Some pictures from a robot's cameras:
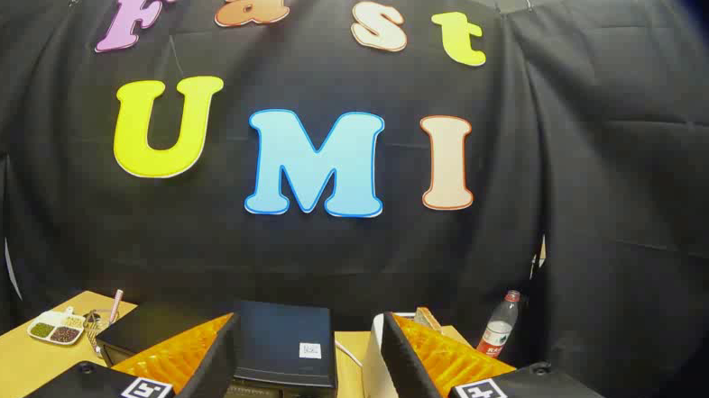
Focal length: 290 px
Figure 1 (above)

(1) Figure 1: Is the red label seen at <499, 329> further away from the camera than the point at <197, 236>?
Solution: No
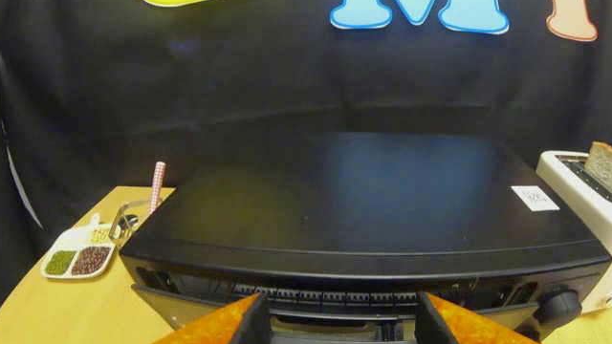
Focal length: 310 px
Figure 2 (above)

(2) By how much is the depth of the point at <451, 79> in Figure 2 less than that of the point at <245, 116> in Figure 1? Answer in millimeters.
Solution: 154 millimeters
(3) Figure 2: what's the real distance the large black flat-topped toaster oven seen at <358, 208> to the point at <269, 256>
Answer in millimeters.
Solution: 73 millimeters
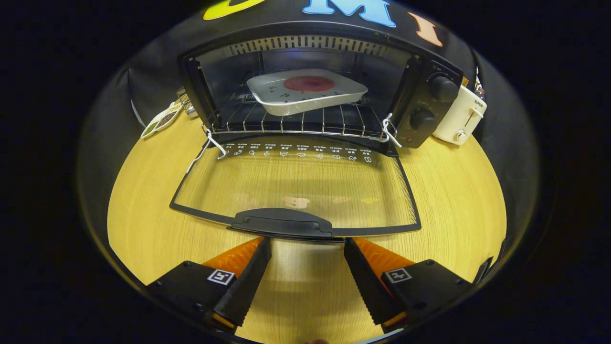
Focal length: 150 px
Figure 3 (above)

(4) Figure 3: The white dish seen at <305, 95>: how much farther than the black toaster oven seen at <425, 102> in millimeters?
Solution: 66 millimeters
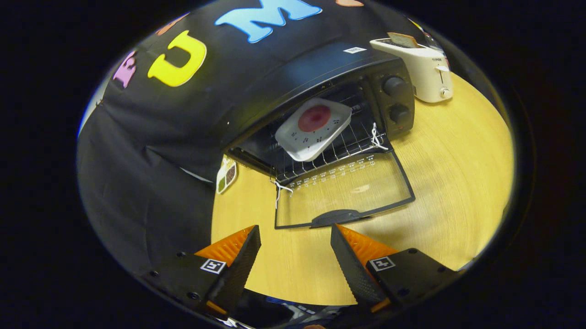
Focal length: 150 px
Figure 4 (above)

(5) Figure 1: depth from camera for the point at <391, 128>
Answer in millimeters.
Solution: 744 millimeters
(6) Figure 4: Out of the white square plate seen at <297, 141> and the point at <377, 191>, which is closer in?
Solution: The point at <377, 191>
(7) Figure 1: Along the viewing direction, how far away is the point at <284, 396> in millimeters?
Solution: 254 millimeters
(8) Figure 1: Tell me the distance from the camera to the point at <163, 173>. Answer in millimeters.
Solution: 604 millimeters
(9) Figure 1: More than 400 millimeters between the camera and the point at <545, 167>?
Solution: Yes
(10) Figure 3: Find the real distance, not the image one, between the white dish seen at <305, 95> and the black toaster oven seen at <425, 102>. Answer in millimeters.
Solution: 167 millimeters
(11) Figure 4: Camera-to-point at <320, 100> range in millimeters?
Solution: 346 millimeters
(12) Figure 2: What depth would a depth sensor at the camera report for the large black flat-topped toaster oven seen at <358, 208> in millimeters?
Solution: 205 millimeters
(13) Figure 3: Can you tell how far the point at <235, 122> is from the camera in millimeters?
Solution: 198 millimeters
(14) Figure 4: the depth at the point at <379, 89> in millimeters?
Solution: 150 millimeters
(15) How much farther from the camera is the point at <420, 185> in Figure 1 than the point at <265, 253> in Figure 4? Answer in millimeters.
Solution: 464 millimeters
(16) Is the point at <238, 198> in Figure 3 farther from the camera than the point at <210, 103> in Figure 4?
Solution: No
